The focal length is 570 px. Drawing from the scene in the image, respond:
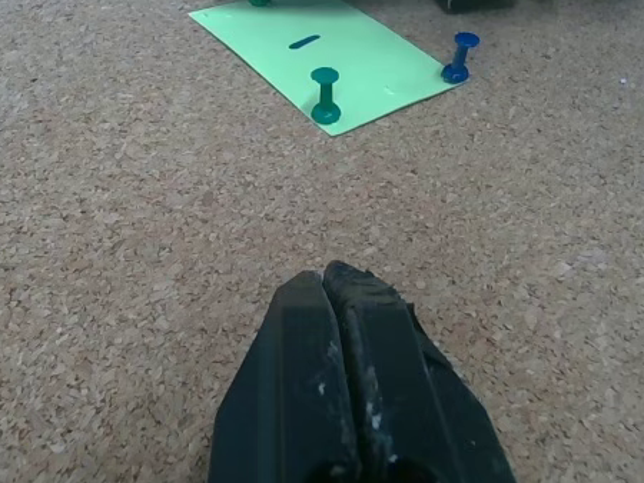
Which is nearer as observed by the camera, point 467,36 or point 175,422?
point 175,422

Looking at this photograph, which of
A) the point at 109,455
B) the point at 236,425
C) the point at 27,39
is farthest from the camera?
the point at 27,39

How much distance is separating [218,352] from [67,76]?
9.7cm

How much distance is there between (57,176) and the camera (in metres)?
0.124

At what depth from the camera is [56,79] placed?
0.487ft

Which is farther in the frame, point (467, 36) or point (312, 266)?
point (467, 36)

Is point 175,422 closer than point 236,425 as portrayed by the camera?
No

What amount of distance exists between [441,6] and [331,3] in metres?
0.038

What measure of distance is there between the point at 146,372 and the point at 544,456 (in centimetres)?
6.8

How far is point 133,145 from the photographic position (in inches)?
5.27

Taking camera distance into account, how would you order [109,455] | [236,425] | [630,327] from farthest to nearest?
[630,327], [109,455], [236,425]

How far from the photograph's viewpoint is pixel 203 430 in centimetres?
9.0

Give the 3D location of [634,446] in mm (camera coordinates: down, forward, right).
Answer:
(34, 97, 52)

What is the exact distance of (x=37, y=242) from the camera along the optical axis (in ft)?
0.365

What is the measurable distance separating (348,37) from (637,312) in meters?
0.113

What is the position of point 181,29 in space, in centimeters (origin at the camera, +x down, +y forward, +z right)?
(-6.6, 17.2, -4.4)

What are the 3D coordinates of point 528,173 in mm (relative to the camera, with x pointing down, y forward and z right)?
(-17, 142, 50)

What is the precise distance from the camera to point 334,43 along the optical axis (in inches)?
6.84

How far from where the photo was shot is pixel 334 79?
14.7 centimetres

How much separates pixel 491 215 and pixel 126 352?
0.084m

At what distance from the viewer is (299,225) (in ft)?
0.400

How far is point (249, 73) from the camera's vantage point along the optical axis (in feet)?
0.522

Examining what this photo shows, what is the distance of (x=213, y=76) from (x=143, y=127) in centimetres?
2.9
